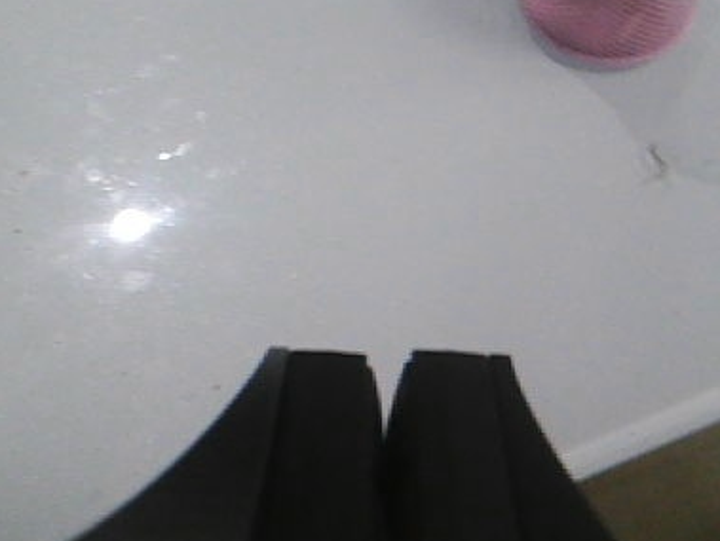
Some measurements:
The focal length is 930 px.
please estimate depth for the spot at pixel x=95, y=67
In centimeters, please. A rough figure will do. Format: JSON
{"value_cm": 42}

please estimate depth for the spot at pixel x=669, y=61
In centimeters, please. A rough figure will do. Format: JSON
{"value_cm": 41}

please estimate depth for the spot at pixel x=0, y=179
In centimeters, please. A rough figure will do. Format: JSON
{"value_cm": 40}

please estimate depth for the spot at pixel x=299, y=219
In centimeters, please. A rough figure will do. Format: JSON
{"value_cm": 38}

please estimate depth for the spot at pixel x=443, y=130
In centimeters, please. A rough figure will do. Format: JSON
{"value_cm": 40}

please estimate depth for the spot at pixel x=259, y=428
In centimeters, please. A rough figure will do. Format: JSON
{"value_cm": 10}

